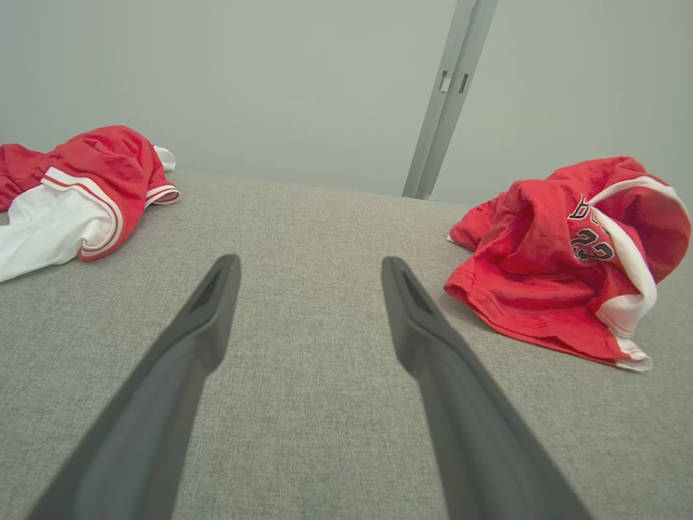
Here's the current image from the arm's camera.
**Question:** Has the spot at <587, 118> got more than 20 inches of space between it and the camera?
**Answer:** yes

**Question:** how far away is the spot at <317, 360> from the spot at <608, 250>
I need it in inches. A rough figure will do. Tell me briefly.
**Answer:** approx 9 inches

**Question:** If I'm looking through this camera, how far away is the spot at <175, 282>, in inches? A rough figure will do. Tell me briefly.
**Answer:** Approximately 10 inches.

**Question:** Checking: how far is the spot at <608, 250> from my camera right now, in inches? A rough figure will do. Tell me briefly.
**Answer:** I'd estimate 12 inches.

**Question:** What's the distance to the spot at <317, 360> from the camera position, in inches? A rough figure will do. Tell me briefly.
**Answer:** I'd estimate 9 inches.

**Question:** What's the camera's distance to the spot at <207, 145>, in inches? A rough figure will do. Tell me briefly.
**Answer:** It's roughly 27 inches from the lens.

